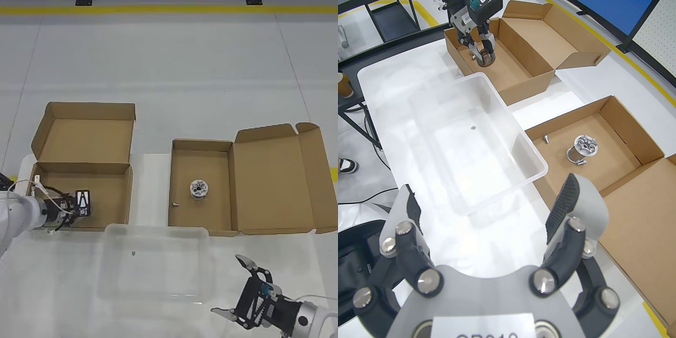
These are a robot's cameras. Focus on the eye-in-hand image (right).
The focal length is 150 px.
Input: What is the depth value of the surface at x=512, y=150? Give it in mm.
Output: Estimated at 392 mm.
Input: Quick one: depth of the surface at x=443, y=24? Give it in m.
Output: Depth: 0.831 m.
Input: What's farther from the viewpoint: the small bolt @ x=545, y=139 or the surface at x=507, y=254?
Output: The small bolt @ x=545, y=139 is further away.
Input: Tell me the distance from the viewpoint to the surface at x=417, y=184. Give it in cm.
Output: Approximately 34.6 cm.
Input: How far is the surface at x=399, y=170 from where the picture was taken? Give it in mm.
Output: It's roughly 349 mm from the lens.
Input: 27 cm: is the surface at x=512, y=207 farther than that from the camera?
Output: Yes.
